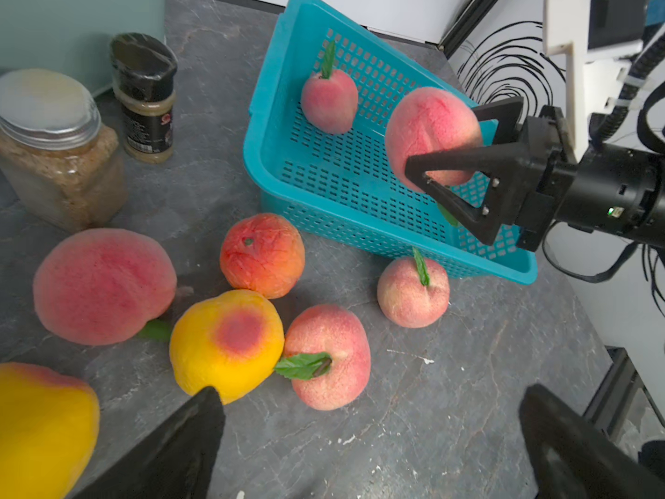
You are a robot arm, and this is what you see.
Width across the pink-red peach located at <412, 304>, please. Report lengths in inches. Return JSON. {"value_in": 3.0}
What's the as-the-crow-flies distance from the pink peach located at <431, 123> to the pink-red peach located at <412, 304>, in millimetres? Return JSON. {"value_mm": 177}
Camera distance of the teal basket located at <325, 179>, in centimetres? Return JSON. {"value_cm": 40.0}
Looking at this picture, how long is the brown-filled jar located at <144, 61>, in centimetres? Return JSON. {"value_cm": 10.8}
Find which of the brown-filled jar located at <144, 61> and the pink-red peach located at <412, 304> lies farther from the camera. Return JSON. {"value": "pink-red peach"}
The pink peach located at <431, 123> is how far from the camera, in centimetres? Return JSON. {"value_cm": 21.6}
